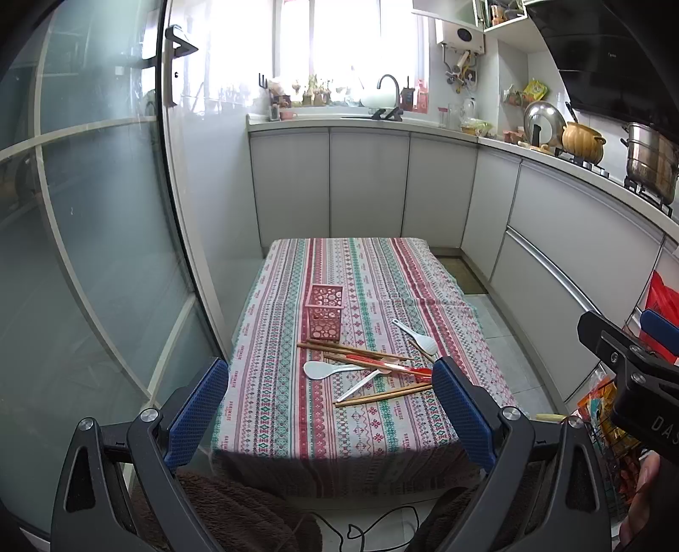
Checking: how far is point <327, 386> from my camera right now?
479 millimetres
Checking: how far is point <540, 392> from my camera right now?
716 millimetres
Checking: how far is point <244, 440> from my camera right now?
376 millimetres
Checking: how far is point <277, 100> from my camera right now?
1407 millimetres
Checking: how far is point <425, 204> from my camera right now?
1331 millimetres
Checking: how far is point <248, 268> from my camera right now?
1243 millimetres
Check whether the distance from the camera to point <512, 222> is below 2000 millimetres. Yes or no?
Yes
